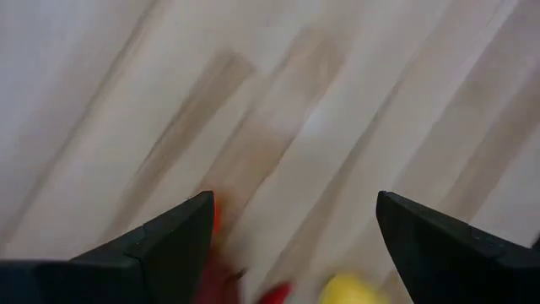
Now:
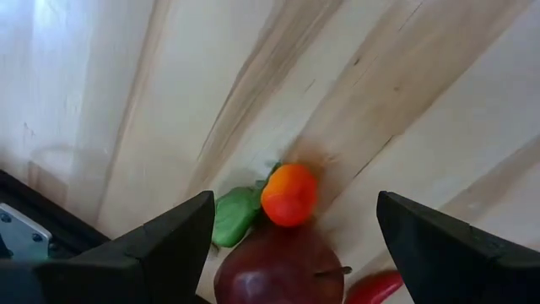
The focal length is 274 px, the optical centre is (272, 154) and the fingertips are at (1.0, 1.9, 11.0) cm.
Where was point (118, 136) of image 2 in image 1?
[42, 178]
